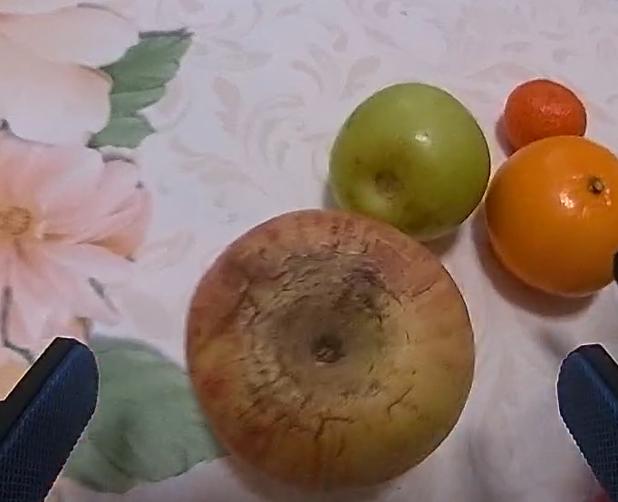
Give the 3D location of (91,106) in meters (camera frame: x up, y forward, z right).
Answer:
(0.055, 0.205, -0.087)

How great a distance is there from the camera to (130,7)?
231mm

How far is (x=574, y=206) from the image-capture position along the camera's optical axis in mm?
164

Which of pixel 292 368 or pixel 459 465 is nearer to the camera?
pixel 292 368

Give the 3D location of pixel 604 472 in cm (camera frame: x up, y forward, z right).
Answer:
(-4.2, 8.7, 5.3)

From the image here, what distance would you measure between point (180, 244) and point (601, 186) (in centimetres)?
14.2

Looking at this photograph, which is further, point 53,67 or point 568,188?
point 53,67

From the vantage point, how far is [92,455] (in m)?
0.152

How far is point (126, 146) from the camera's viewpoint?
19.9 cm

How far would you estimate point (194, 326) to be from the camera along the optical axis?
0.419 ft

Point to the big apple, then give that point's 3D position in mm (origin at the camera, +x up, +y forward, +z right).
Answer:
(331,349), at (-21, 120, 5)

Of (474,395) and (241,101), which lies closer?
(474,395)

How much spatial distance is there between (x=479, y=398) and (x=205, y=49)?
0.579 ft

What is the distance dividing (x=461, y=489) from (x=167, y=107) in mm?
175

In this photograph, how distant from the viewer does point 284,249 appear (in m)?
0.127

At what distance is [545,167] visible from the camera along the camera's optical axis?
169 mm

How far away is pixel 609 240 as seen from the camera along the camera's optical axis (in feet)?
0.542

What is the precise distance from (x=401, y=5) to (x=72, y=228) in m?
0.189
